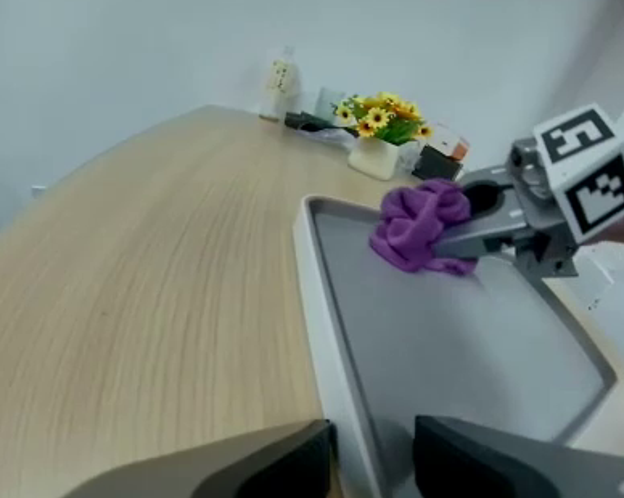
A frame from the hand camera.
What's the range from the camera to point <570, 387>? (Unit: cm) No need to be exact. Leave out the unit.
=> 12
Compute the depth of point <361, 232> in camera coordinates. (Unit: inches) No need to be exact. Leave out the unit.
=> 10
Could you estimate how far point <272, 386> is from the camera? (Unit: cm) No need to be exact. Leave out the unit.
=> 11
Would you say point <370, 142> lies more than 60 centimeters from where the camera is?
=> No.
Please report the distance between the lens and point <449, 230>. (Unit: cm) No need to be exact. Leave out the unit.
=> 20
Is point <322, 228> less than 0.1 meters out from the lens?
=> No.
